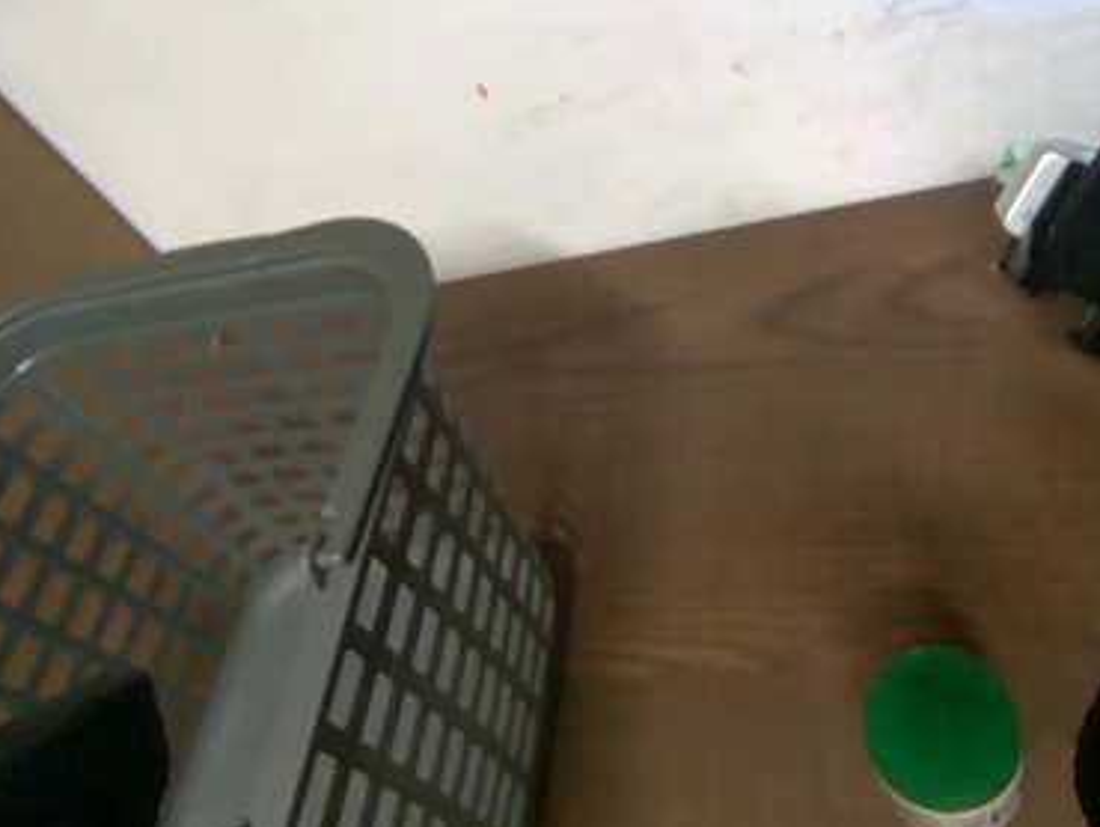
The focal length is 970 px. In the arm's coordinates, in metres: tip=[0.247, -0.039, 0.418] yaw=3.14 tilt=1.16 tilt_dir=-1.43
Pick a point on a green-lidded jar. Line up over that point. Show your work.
Green-lidded jar: pixel (940, 733)
Spot straight below the gripper: below the image
Error right in the image ≈ 0.036 m
Error up in the image ≈ 0.109 m
Image right, in the arm's axes = (cos(yaw), sin(yaw)) = (cos(3.14), sin(3.14)) = (-1.000, 0.002)
Image up, in the arm's axes = (-sin(yaw), cos(yaw)) = (-0.002, -1.000)
Move = error right × image right + error up × image up = 0.036 × (-1.000, 0.002) + 0.109 × (-0.002, -1.000) = (-0.036, -0.109) m
Goal = tip + move = (0.247, -0.039) + (-0.036, -0.109) = (0.211, -0.148) m
Length of the move = √((-0.036)² + (-0.109)²) = 0.115 m
Lined up before moving (within 0.02 m)? 0.115 ≥ 0.02, so no
